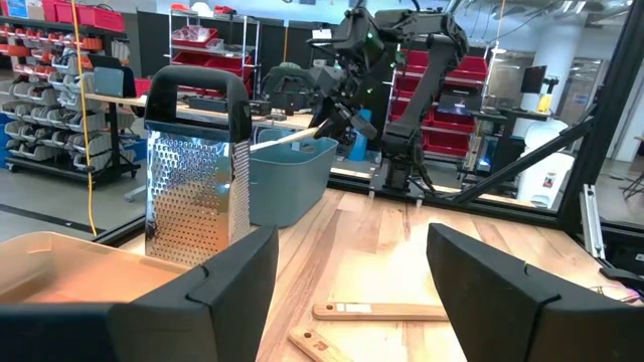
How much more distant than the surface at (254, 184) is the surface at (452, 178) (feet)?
12.2

